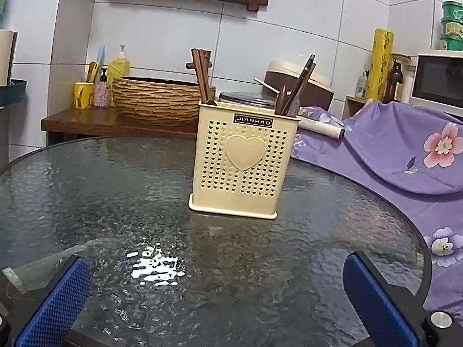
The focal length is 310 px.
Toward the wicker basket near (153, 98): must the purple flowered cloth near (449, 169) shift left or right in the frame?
left

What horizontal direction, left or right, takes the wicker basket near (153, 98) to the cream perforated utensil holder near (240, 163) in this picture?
right

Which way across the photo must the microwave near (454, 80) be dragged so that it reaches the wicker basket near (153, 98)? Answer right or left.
left

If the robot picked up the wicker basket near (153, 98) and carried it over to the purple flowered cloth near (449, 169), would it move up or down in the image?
down

